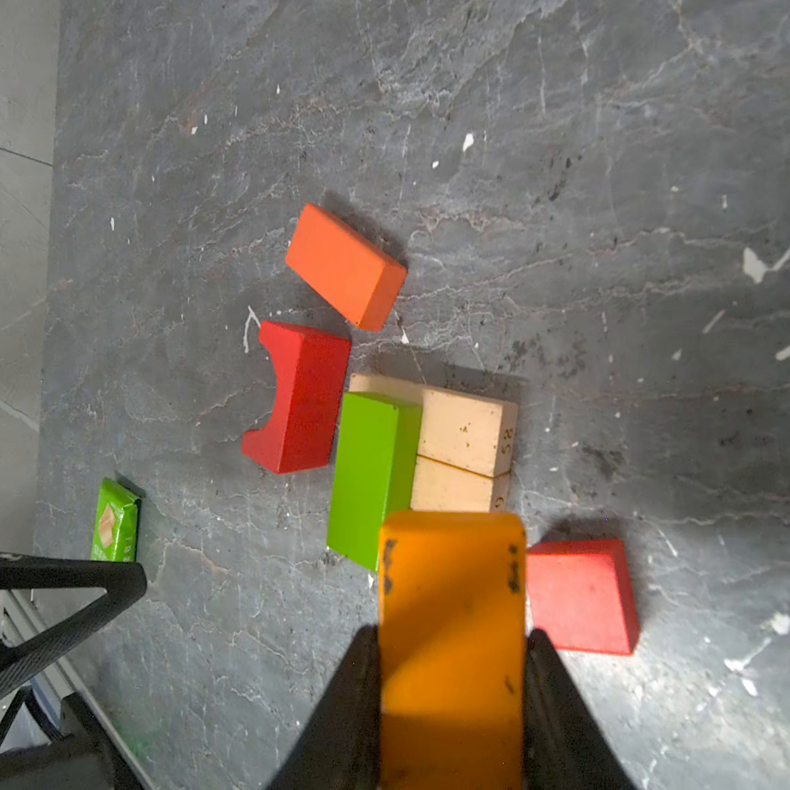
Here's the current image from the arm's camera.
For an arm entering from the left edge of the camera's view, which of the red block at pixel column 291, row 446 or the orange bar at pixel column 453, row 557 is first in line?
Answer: the red block
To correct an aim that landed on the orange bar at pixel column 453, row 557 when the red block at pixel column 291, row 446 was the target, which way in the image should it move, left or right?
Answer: left
